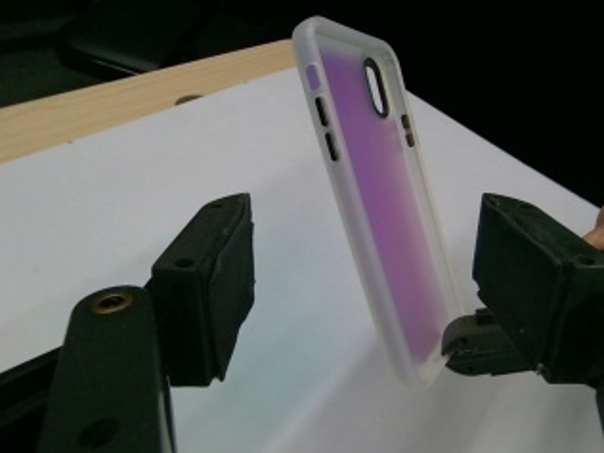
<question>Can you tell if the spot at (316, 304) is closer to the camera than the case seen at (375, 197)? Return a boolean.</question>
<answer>False</answer>
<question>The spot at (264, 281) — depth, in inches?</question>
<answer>Looks like 12.5 inches.</answer>
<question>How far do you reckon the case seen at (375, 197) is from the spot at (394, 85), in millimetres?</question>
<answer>78 millimetres</answer>
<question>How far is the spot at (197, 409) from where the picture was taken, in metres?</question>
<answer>0.251 metres.</answer>
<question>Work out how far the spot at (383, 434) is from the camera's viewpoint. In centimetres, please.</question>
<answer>That's 25.6 centimetres.</answer>
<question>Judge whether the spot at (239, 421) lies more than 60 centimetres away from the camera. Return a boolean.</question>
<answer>False</answer>
